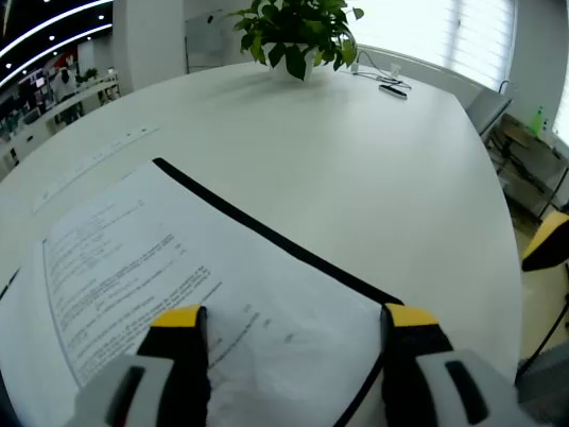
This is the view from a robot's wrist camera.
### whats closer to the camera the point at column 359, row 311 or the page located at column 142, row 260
the point at column 359, row 311

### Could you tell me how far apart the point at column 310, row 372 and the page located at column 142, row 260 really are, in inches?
5.4 inches

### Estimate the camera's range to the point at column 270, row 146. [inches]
11.1 inches

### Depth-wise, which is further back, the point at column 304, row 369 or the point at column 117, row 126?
the point at column 117, row 126

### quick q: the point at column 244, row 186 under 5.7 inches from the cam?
nope

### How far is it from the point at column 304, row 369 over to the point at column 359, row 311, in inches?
1.9 inches

